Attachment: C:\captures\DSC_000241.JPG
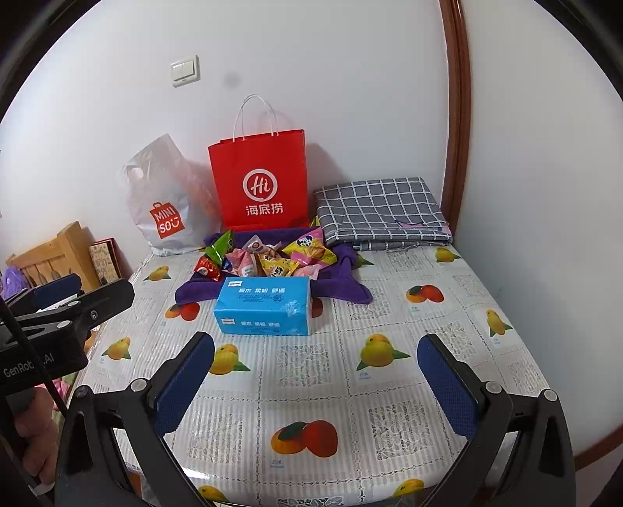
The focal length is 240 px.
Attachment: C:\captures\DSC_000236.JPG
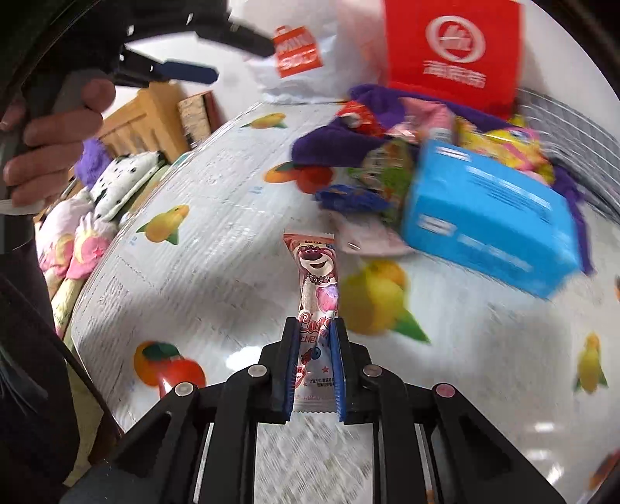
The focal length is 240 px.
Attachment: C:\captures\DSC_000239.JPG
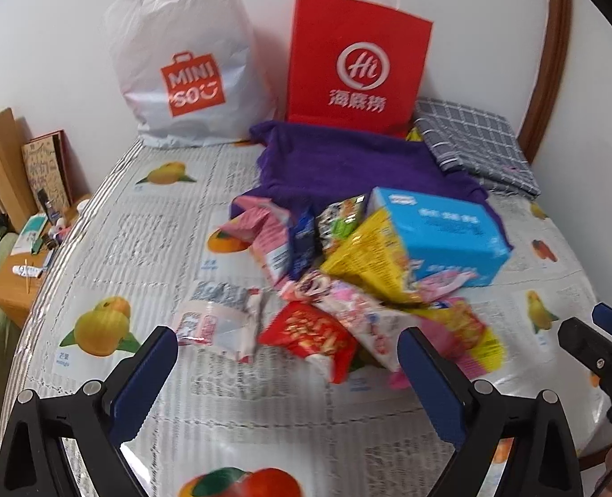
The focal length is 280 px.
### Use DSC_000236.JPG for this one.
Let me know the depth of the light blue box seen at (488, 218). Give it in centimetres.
12.6 cm

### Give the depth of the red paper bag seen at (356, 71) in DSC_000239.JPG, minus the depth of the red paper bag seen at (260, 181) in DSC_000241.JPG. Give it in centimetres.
-16.4 cm

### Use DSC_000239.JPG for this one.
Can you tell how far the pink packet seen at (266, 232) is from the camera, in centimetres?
23.9 cm

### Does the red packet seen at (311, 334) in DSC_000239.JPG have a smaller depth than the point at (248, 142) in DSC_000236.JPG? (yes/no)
Yes

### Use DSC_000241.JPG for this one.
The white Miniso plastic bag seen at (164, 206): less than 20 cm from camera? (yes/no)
No

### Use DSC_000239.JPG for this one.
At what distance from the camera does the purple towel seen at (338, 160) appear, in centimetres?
42.3 cm

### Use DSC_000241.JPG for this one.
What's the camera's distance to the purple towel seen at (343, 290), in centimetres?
43.8 cm

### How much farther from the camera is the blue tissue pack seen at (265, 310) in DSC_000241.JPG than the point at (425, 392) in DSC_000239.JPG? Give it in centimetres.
27.5 cm

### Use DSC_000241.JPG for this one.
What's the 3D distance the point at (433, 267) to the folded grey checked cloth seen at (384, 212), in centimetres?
20.2 cm

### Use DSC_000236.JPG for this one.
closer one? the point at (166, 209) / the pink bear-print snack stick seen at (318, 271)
The pink bear-print snack stick seen at (318, 271)

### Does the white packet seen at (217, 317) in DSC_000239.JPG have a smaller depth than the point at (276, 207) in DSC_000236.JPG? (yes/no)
Yes

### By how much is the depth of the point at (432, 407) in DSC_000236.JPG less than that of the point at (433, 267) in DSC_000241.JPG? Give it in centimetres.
44.9 cm

